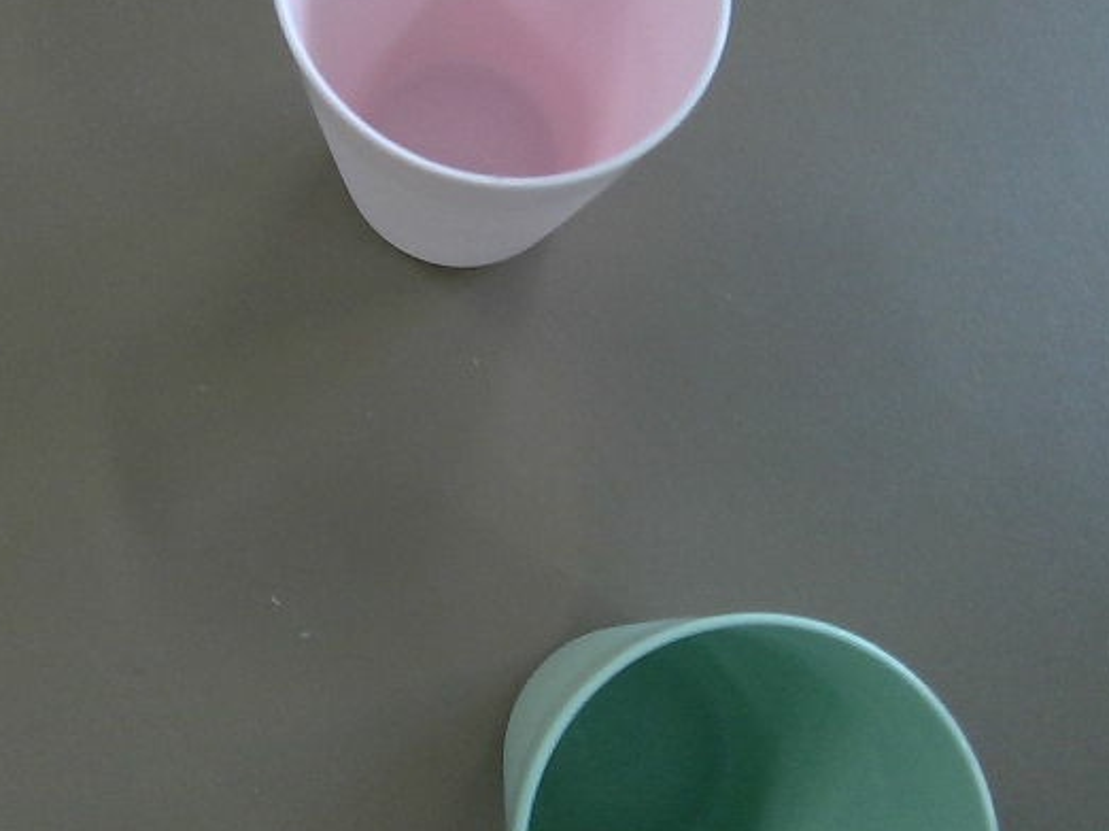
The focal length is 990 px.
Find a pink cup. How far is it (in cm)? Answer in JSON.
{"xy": [498, 52], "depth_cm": 23.7}
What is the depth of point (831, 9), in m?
0.259
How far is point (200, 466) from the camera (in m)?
0.227
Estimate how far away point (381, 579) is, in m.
0.229
